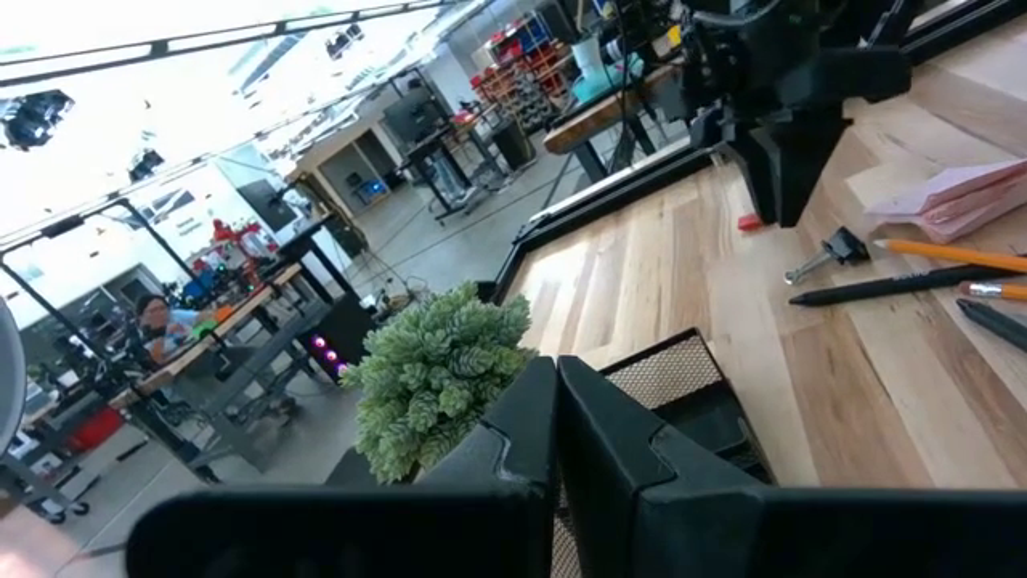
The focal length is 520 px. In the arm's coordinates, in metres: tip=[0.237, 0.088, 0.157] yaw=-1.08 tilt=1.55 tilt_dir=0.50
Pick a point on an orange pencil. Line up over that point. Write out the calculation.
Orange pencil: at (965, 256)
Where the gripper would land: below the picture
Error right in the picture ≈ 0.196 m
Error up in the picture ≈ 0.197 m
Picture right, in the arm's axes = (cos(yaw), sin(yaw)) = (cos(-1.08), sin(-1.08)) = (0.471, -0.882)
Picture up, in the arm's axes = (-sin(yaw), cos(yaw)) = (0.882, 0.471)
Move = error right × picture right + error up × picture up = 0.196 × (0.471, -0.882) + 0.197 × (0.882, 0.471) = (0.266, -0.080) m
Goal = tip + move = (0.237, 0.088) + (0.266, -0.080) = (0.503, 0.008) m
Length of the move = √(0.266² + (-0.080)²) = 0.278 m
Lined up to begin with (within 0.02 m)? 0.278 ≥ 0.02, so no
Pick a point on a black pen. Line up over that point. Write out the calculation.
Black pen: at (997, 321)
Where the gripper would land: below the picture
Error right in the picture ≈ 0.169 m
Error up in the picture ≈ 0.144 m
Picture right, in the arm's axes = (cos(yaw), sin(yaw)) = (cos(-1.08), sin(-1.08)) = (0.471, -0.882)
Picture up, in the arm's axes = (-sin(yaw), cos(yaw)) = (0.882, 0.471)
Move = error right × picture right + error up × picture up = 0.169 × (0.471, -0.882) + 0.144 × (0.882, 0.471) = (0.207, -0.081) m
Goal = tip + move = (0.237, 0.088) + (0.207, -0.081) = (0.444, 0.007) m
Length of the move = √(0.207² + (-0.081)²) = 0.222 m
Lined up to begin with (within 0.02 m)? 0.222 ≥ 0.02, so no
